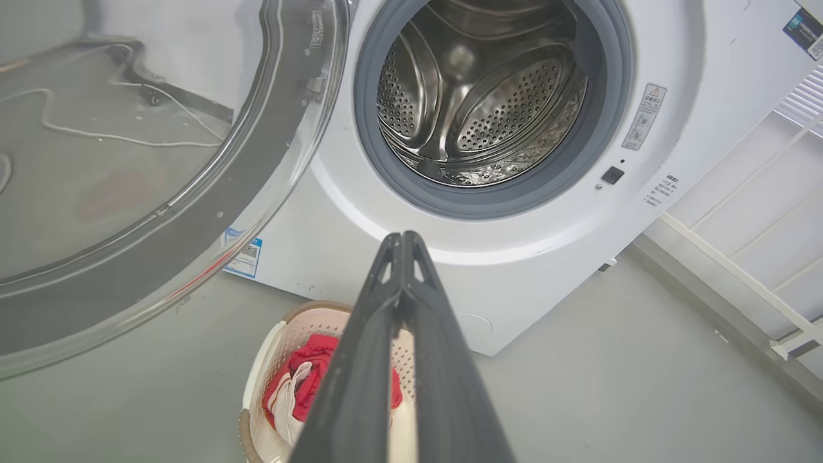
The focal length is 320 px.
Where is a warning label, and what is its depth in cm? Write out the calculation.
Pixel: (656, 92)
Edge pixels: (632, 149), (658, 85)
Apparent span = sqrt((658 - 632)^2 + (149 - 85)^2) = 69 px
Physical span ≈ 8.2 cm
Depth = focal length * physical span / apparent span = 320 * 8.2 / 69 = 38.0 cm
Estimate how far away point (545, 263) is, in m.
0.525
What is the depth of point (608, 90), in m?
0.377
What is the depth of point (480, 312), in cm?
61.4
